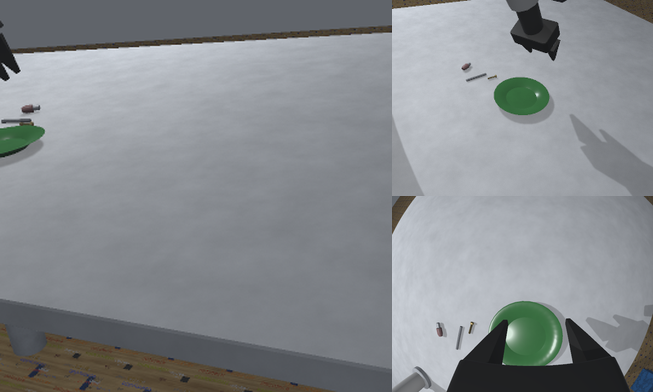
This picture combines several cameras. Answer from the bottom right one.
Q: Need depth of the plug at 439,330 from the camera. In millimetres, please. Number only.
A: 243
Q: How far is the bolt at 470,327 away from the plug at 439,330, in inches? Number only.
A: 3.8
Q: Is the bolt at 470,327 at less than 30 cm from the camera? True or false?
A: True
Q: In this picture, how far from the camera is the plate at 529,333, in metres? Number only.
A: 0.239
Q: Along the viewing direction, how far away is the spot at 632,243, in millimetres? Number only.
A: 232
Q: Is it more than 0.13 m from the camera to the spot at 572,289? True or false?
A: True
